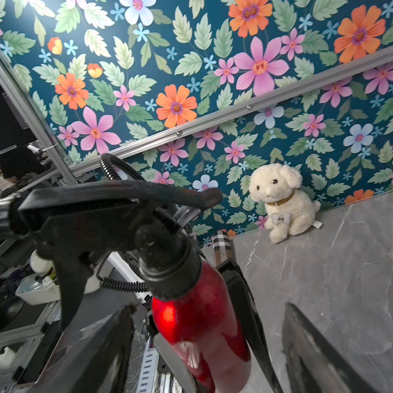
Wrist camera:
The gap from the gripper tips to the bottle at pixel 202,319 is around 3.0 centimetres.
